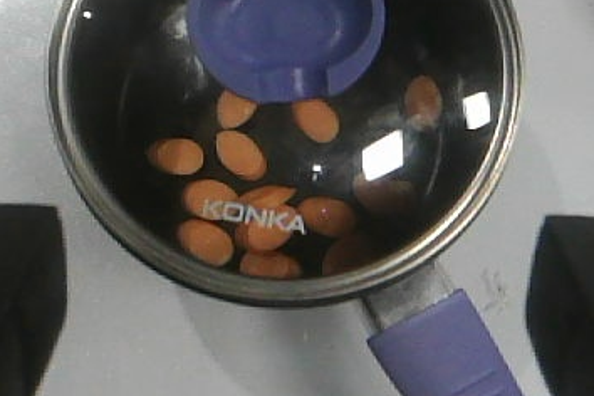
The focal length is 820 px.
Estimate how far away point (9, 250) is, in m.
0.094
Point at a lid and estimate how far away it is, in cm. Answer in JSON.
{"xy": [284, 67], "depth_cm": 25.1}
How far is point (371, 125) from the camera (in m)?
0.371
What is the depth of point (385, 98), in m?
0.375
